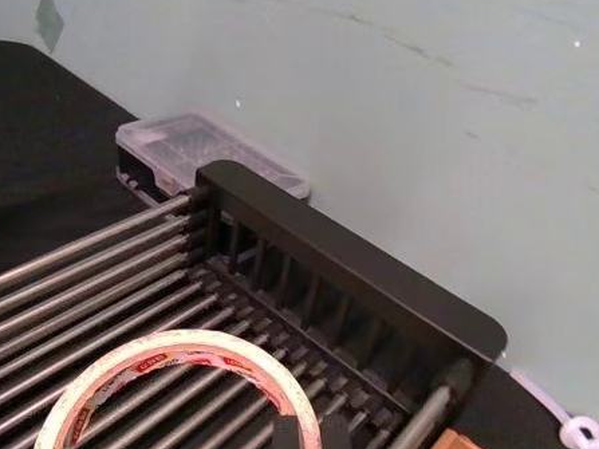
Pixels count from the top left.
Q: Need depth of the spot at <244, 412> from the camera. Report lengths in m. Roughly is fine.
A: Somewhere near 0.29 meters.
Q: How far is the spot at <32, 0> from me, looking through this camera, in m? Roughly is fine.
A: 0.68 meters.
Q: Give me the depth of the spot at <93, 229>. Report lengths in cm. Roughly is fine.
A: 42 centimeters or so.
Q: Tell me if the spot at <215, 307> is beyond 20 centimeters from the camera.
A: Yes.
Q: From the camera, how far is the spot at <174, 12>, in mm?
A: About 492 millimeters from the camera.
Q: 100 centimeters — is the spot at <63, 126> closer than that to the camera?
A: Yes.
